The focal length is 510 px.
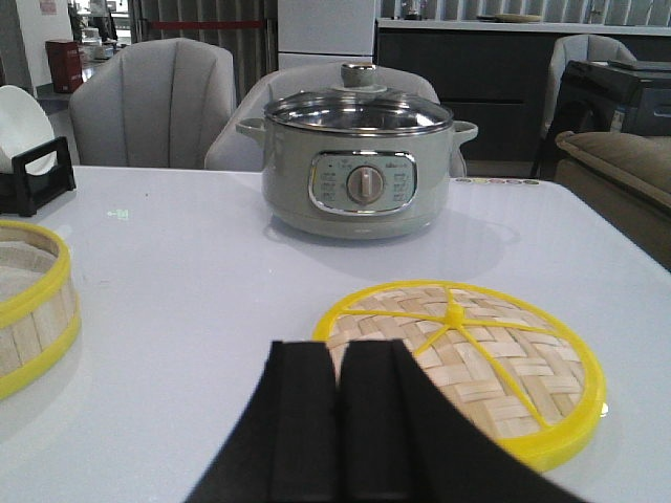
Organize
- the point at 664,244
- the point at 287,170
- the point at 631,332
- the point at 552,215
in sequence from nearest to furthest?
the point at 631,332, the point at 287,170, the point at 552,215, the point at 664,244

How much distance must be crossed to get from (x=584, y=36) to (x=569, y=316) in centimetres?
278.7

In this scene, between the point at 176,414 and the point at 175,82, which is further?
the point at 175,82

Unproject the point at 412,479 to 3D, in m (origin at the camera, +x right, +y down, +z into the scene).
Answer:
(0.012, 0.035, 0.076)

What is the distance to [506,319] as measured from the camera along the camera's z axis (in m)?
0.422

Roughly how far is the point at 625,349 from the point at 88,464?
1.388ft

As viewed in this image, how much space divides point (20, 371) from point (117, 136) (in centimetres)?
126.5

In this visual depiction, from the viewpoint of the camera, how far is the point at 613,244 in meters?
0.652

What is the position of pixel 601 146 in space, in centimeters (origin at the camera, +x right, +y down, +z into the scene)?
(76.2, -26.4, 147.5)

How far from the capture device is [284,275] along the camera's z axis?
0.551 metres

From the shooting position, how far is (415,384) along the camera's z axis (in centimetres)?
9.5

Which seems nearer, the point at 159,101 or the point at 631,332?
the point at 631,332

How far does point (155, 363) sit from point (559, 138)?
1.576 metres

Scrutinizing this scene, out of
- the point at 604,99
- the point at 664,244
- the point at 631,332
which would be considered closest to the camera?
the point at 631,332

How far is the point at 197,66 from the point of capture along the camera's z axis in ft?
4.739

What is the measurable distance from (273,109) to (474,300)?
353 millimetres

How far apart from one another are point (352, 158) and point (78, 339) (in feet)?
1.033

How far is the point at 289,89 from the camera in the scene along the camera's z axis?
3.317 feet

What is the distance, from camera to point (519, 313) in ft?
1.459

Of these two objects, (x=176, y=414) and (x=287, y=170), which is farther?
(x=287, y=170)

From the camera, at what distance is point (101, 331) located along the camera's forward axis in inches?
17.61

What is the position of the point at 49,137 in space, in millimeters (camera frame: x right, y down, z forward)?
(-400, -144, 738)

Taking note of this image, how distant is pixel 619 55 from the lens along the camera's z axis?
268.7cm
